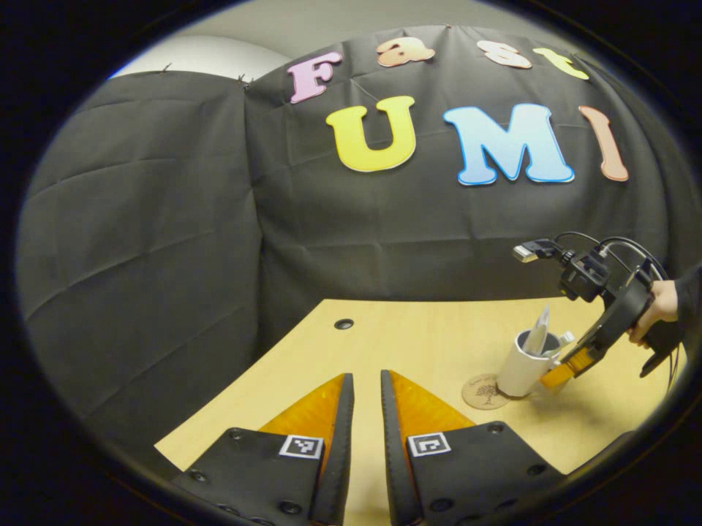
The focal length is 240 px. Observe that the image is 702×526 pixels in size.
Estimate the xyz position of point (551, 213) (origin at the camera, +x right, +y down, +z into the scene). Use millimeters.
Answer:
(622, -185, 515)

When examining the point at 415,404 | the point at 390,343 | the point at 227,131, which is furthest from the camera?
the point at 227,131

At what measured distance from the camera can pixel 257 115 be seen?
0.872 metres

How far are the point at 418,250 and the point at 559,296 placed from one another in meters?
0.563

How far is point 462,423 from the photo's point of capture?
69 millimetres

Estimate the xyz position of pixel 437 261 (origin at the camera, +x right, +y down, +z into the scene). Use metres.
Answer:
(0.288, -0.006, 0.741)

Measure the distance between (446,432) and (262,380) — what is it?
55.3cm

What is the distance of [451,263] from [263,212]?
80.8cm

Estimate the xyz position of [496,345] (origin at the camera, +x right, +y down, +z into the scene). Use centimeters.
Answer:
(35.0, 22.4, 45.4)

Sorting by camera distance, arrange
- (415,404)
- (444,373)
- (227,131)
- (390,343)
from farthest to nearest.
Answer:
(227,131)
(390,343)
(444,373)
(415,404)

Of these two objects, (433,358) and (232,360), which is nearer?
(433,358)

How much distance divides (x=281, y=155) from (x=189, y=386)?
115.9 cm

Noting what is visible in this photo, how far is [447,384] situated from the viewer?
372mm

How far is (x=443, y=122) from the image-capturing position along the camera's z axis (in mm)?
608

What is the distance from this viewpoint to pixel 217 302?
847 millimetres

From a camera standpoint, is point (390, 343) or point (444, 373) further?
point (390, 343)

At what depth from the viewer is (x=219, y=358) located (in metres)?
0.816

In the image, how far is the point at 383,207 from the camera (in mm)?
768

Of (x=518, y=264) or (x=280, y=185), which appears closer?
(x=518, y=264)

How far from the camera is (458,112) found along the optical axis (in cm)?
56.4

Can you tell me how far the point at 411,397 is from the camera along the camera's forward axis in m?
0.099

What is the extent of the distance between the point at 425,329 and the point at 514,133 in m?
0.771

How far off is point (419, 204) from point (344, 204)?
0.869 feet
